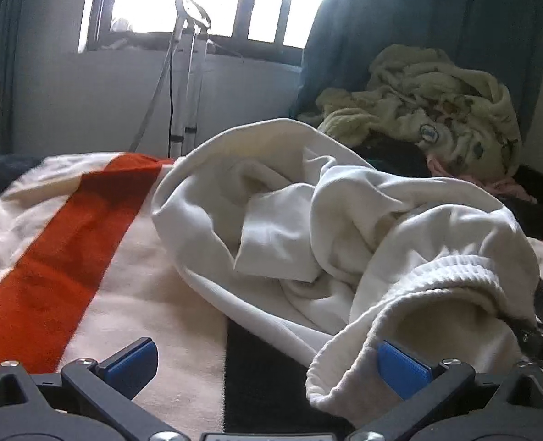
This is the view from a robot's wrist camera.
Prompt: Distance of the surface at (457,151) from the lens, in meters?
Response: It's 1.301 meters away.

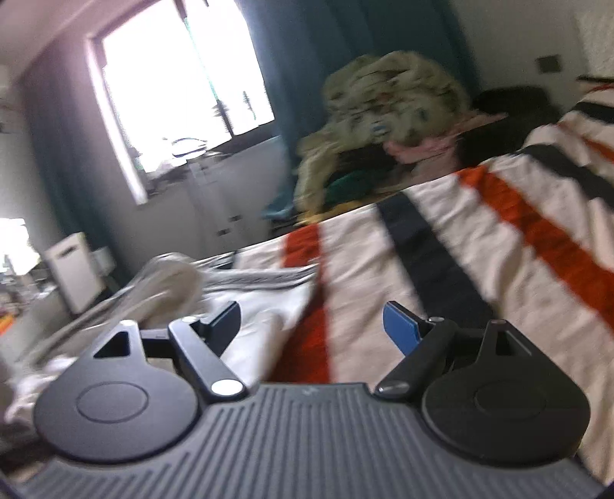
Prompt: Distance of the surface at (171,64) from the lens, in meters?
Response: It's 1.665 meters away.

